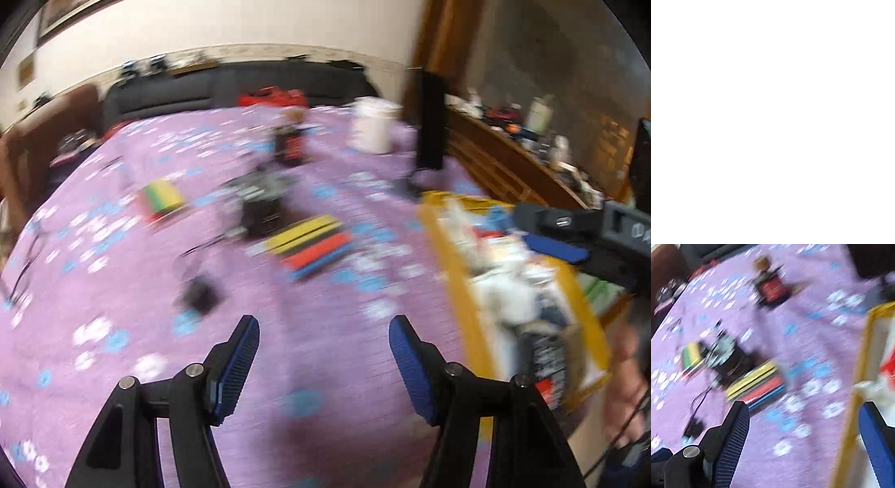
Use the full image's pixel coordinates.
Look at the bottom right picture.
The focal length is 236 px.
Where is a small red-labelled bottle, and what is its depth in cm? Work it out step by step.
Position in the image: (769, 282)
Edge pixels: (756, 259), (779, 304)
Apparent size = √((779 - 756)² + (304 - 259)²) = 51 px
Actual size ≈ 9.4 cm
Depth = focal length × actual size / apparent size = 236 × 9.4 / 51 = 43.5 cm
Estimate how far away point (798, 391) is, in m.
0.29
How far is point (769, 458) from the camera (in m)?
0.24
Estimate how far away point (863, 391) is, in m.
0.21
